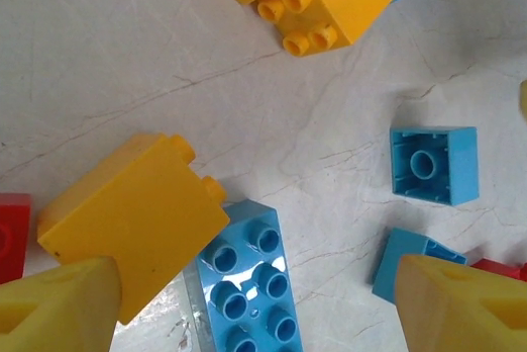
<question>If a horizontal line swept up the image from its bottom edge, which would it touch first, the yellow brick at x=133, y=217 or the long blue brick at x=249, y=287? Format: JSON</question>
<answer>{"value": "the long blue brick"}</answer>
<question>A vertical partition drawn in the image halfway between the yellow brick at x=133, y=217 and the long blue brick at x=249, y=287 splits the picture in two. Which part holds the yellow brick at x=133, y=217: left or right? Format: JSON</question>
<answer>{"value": "left"}</answer>
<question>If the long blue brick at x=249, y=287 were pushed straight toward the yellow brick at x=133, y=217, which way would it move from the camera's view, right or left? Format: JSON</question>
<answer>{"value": "left"}</answer>
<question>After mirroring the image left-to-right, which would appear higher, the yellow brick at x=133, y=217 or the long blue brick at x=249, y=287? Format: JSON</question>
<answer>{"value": "the yellow brick"}</answer>
